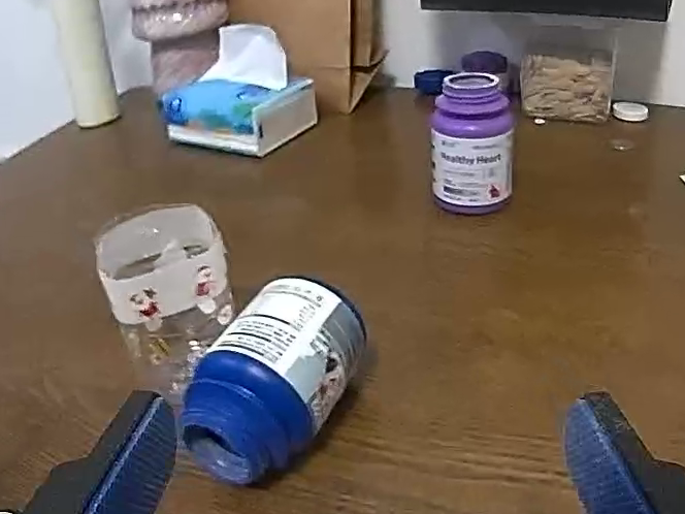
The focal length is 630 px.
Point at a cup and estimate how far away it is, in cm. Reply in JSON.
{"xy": [159, 259], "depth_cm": 28.4}
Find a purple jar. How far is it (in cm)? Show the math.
Location: (474, 125)
Opposite edges: (432, 142), (513, 142)
Size in pixels = 513 − 432 = 81 px
Real size ≈ 6.0 cm
Depth = focal length × real size / size in pixels = 630 × 6.0 / 81 = 46.7 cm
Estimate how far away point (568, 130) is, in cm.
62.6
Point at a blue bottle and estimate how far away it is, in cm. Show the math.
Location: (267, 385)
Opposite edges: (215, 340), (326, 420)
Size in pixels = √((326 − 215)² + (420 − 340)²) = 137 px
Real size ≈ 6.1 cm
Depth = focal length × real size / size in pixels = 630 × 6.1 / 137 = 28.1 cm
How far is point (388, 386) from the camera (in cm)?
33.0
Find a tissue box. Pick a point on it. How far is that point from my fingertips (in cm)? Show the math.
Where the fingertips would meet: pixel (375, 399), depth ≈ 12.9 cm
Tissue box: pixel (285, 110), depth ≈ 63.1 cm
Ahead = object depth − fingertip depth = 63.1 − 12.9 = 50.2 cm
Right of the fingertips ≈ -8.7 cm
Down from the fingertips ≈ -15.2 cm
Straight-line distance = √(ahead² + right² + down²) = √(50.2² + (-8.7)² + (-15.2)²) = 53.2 cm
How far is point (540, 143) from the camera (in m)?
0.60
